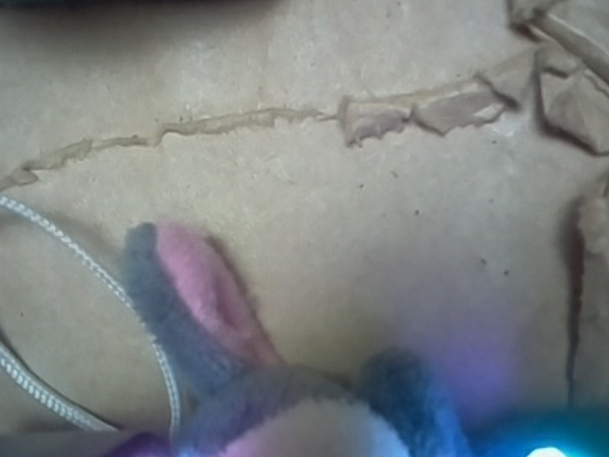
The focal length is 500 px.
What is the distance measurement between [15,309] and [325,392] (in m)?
0.046

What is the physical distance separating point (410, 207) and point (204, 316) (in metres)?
0.032

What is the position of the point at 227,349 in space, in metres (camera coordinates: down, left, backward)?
(0.017, 0.011, -0.069)

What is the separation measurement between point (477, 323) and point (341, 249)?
0.83 inches

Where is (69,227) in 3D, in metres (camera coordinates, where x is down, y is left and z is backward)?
(0.000, 0.033, -0.072)

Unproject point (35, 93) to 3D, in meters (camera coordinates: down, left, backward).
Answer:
(-0.019, 0.038, -0.073)

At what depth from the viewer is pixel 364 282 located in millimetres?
69

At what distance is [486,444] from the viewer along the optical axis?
68mm

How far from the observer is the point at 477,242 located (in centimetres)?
6.6

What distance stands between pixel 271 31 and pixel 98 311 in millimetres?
46

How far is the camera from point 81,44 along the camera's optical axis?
7.3 cm

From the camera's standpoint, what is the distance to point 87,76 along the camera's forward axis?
0.239 feet

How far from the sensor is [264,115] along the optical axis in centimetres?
7.0

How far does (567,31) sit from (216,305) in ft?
0.191

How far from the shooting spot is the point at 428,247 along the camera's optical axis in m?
0.067

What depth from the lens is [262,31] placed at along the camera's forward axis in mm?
70

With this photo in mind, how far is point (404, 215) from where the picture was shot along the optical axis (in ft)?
0.223

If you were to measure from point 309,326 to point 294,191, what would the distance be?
19 millimetres
